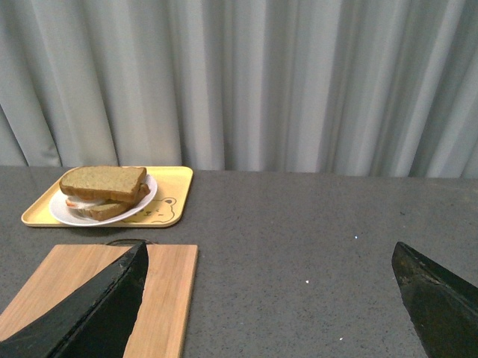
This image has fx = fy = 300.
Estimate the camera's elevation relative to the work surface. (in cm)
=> 34.8
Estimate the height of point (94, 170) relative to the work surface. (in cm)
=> 7.0
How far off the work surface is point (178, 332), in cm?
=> 1.8
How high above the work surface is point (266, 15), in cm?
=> 34.5
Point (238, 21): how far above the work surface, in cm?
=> 33.5
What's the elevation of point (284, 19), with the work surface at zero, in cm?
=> 33.8
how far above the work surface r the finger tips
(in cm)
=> 27.9
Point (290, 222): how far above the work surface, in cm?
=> 0.0
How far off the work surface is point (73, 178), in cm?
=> 6.9
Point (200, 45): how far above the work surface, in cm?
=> 29.1
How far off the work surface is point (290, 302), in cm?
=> 0.0
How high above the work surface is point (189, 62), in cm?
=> 25.8
